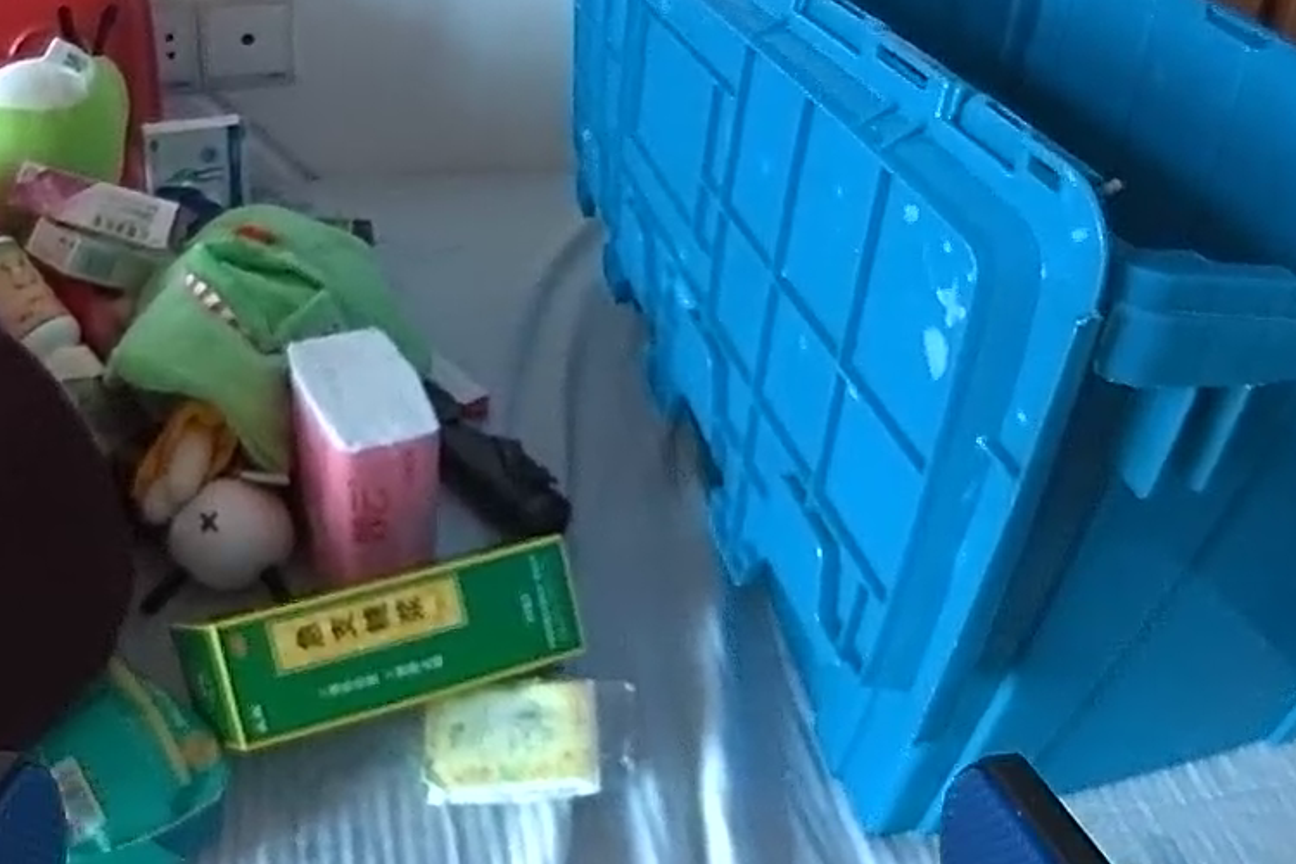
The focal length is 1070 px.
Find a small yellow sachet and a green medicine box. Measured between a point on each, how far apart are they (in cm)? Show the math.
Small yellow sachet: pixel (519, 742), depth ~ 43.4 cm
Green medicine box: pixel (389, 647), depth ~ 43.7 cm
Offset in the image plane ~ 6.7 cm
Depth offset = 43.7 - 43.4 = 0.3 cm
Total distance = sqrt(offset in the image plane**2 + depth offset**2) = sqrt(6.7**2 + 0.3**2) = 6.7 cm
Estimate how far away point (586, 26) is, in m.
0.650
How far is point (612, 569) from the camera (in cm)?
54.3
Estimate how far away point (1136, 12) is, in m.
0.615
